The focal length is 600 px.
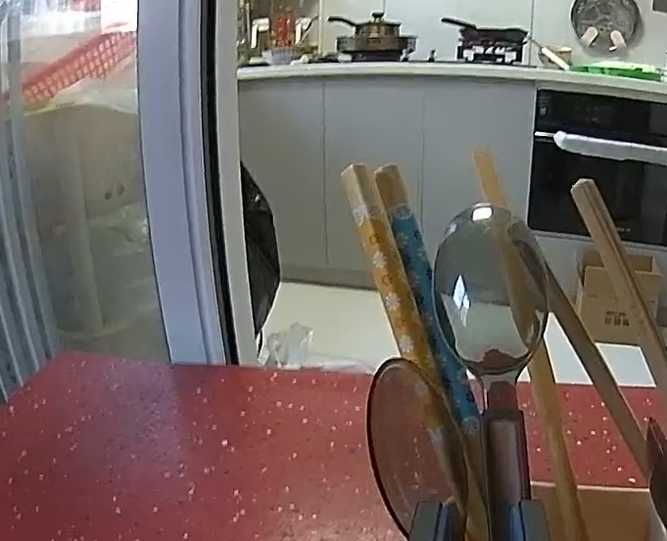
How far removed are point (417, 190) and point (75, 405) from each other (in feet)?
5.15

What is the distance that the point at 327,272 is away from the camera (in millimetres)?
2158

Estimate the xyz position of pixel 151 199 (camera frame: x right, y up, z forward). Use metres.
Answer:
(-0.167, 0.068, 0.533)

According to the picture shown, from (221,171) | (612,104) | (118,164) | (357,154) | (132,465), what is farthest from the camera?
(357,154)

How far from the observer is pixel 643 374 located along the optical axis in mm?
1463

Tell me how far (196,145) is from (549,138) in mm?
1445

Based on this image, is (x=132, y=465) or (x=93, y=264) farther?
(x=93, y=264)

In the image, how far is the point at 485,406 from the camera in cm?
16.2

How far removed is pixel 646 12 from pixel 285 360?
6.261 feet

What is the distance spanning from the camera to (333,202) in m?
2.06

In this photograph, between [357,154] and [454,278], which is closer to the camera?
[454,278]

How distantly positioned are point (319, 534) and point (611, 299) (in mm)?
1510

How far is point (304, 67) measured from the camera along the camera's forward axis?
1.93 m

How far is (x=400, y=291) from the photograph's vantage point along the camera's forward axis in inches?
6.49

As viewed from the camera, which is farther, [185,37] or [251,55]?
[251,55]

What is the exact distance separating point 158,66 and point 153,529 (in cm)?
36.1

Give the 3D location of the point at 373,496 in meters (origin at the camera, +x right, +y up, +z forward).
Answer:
(0.021, -0.137, 0.350)

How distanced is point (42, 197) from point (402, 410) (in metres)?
0.67

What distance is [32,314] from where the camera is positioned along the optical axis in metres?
0.70

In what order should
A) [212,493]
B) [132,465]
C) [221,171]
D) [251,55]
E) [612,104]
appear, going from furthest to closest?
[251,55]
[612,104]
[221,171]
[132,465]
[212,493]

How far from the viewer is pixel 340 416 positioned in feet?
1.44

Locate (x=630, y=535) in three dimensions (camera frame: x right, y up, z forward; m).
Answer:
(0.086, -0.078, 0.150)

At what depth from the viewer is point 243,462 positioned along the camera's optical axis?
39.3 centimetres
